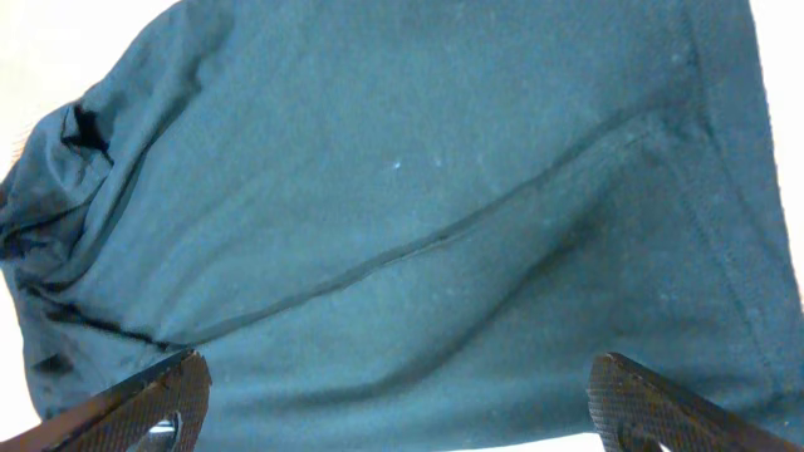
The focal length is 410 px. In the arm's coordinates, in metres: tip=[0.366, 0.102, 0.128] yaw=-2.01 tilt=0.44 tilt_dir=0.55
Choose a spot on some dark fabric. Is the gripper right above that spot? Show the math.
Dark fabric: pixel (411, 199)
Going straight down, the gripper lands at: (493, 245)
Offset right in the image ≈ -0.048 m
Offset up in the image ≈ 0.023 m
Image right, in the arm's axes = (cos(yaw), sin(yaw)) = (cos(-2.01), sin(-2.01)) = (-0.425, -0.905)
Image up, in the arm's axes = (-sin(yaw), cos(yaw)) = (0.905, -0.425)
Move = offset right × image right + offset up × image up = -0.048 × (-0.425, -0.905) + 0.023 × (0.905, -0.425) = (0.041, 0.034) m
Goal = tip + move = (0.366, 0.102) + (0.041, 0.034) = (0.407, 0.136) m
Distance to move = √(0.041² + 0.034²) = 0.053 m
Lined up (within 0.02 m)? 0.053 ≥ 0.02, so no
